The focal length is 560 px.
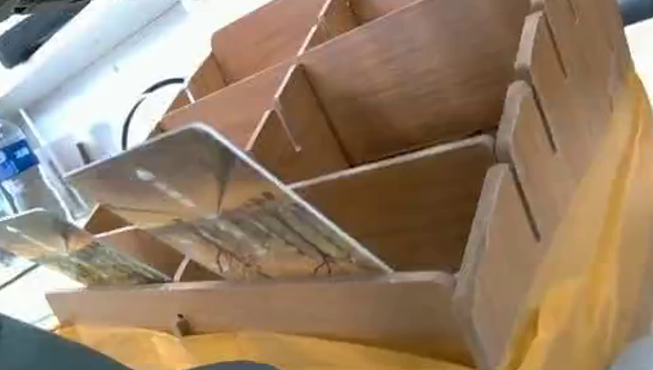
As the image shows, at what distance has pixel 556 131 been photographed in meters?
0.14

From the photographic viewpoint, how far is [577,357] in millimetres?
124

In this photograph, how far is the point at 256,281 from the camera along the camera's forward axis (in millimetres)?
145

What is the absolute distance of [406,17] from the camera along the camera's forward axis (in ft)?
0.62

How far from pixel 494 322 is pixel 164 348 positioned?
114 mm

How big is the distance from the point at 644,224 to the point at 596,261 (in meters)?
0.04

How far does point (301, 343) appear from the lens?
0.14 metres

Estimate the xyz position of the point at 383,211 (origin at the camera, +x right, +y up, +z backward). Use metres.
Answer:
(0.015, -0.007, -0.150)

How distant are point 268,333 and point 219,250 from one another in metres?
0.03

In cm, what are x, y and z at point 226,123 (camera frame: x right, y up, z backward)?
(-4.7, 2.9, -25.7)

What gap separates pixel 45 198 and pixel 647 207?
2.721 feet

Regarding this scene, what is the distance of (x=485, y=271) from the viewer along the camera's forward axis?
109 mm

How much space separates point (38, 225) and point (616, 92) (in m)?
0.18

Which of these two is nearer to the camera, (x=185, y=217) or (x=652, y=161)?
(x=185, y=217)

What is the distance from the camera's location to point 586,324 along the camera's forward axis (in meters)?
0.13

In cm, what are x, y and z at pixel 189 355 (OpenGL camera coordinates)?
(-4.3, -5.2, -17.3)

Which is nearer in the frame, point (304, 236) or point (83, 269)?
point (304, 236)

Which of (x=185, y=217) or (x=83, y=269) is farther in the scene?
(x=83, y=269)

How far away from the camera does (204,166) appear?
4.09 inches

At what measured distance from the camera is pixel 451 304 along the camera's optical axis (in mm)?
108

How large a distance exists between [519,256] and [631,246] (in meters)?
0.06
